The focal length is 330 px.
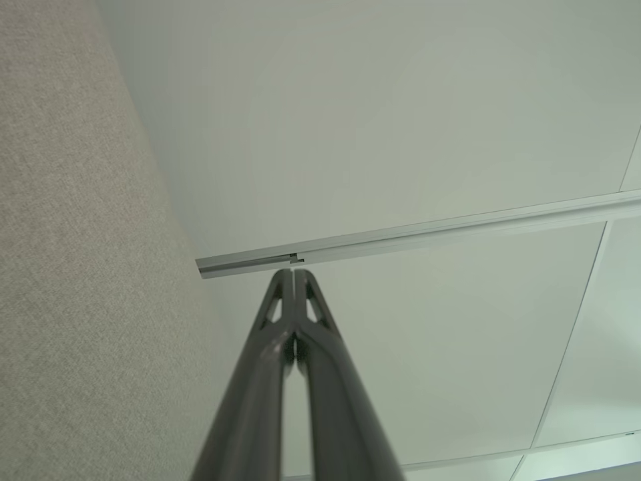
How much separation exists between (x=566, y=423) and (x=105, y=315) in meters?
1.56

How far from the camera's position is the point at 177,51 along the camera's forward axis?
56.0 cm

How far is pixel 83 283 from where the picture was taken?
0.20 m

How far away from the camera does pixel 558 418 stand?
1.17 m

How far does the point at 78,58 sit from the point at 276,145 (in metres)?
0.43

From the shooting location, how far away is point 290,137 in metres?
0.65

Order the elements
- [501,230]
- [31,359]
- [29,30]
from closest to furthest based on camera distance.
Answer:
1. [31,359]
2. [29,30]
3. [501,230]

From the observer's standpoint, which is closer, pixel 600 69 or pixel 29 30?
pixel 29 30

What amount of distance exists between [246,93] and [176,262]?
389 millimetres

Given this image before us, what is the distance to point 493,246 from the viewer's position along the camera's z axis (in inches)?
32.14

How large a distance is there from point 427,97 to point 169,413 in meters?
0.65

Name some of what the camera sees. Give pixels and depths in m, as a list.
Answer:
- metal rail (447, 230): 0.786 m

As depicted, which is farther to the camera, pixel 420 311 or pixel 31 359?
pixel 420 311

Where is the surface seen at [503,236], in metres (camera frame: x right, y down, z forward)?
(0.436, -0.010, 0.802)

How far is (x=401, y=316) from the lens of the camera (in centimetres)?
91.3

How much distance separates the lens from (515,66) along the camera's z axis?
62.7cm

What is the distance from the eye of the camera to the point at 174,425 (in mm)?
277

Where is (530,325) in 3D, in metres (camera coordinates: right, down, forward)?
(0.598, 0.244, 0.945)
